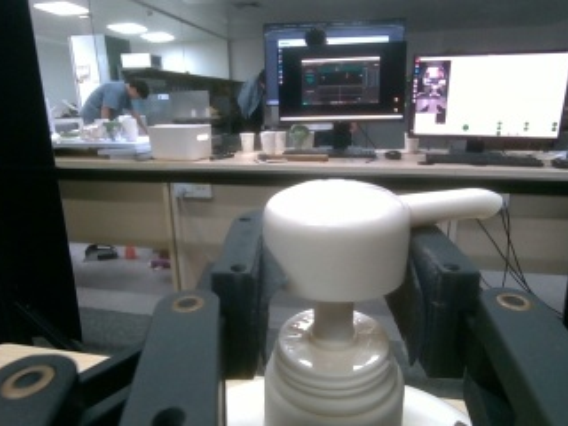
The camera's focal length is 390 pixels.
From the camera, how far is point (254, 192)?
Maybe 65.3in.
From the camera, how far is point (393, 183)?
Maybe 42.4in.
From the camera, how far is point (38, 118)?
Maybe 48.4in.
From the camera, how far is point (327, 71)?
Maybe 71.9in.
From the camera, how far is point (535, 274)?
Maybe 59.2in.
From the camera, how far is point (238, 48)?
Maybe 189.7in.
